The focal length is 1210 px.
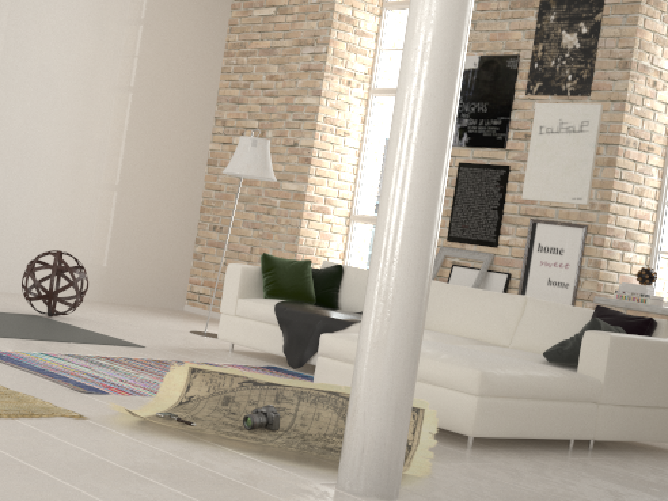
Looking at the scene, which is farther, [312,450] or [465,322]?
[465,322]

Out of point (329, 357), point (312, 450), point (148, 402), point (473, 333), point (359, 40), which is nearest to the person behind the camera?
point (312, 450)

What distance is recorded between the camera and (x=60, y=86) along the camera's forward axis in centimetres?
1148

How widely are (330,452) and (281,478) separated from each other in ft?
2.56

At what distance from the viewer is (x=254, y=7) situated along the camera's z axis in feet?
41.5

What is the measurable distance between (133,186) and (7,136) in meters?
1.58

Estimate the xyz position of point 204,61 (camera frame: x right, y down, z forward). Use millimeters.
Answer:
(-1364, -1998, 12733)

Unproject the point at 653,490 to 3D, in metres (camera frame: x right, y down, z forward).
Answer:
(1.49, 1.14, 6.15)

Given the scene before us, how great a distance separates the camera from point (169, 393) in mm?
6143

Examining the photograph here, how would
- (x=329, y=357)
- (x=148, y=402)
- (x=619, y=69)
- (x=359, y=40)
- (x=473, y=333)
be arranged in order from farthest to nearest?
(x=359, y=40) → (x=619, y=69) → (x=473, y=333) → (x=329, y=357) → (x=148, y=402)

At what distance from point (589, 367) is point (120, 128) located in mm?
6340

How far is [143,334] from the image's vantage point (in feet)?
31.1

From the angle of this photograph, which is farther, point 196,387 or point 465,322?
point 465,322

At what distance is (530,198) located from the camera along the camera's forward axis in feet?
33.0

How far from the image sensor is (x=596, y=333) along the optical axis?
7.15 metres

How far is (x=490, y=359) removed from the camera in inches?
265

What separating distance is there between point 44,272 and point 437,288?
4398 mm

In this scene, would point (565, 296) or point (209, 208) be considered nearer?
point (565, 296)

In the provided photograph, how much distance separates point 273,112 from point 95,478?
8437 millimetres

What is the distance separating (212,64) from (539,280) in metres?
4.62

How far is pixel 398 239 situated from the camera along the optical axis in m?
4.69

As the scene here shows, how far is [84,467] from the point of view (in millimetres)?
4274

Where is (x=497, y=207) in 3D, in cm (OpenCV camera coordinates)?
(131, -36, 1028)
